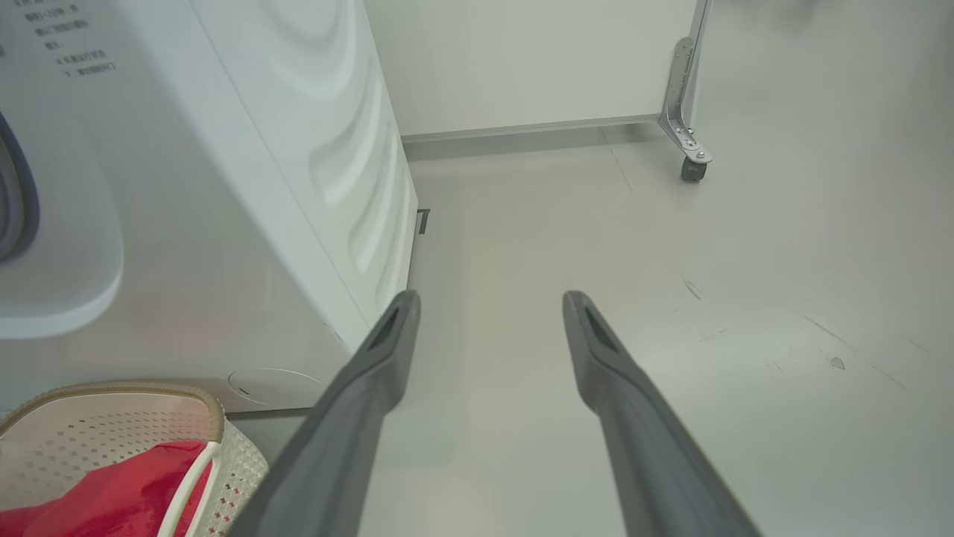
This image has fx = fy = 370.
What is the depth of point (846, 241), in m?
0.620
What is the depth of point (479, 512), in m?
0.415
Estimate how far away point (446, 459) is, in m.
0.461
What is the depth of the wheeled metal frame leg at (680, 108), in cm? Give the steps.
Physical size: about 27.1 cm
Edges: (673, 57), (691, 181)
Apparent size = sqrt((691 - 673)^2 + (181 - 57)^2) = 125 px
Distance = focal length * physical size / apparent size = 370 * 27.1 / 125 = 80.2 cm
